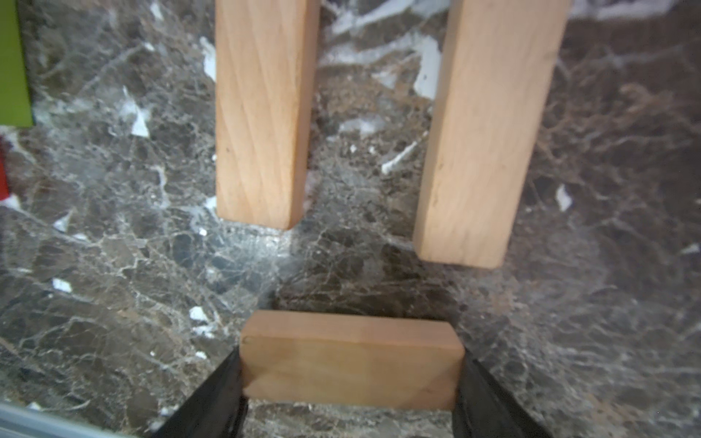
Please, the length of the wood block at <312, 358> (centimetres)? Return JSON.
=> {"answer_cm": 7.4}
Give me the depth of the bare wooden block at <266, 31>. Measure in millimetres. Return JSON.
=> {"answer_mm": 65}
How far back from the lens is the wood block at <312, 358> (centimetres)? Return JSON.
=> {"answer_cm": 8.0}
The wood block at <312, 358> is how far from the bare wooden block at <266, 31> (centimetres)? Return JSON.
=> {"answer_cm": 9.0}
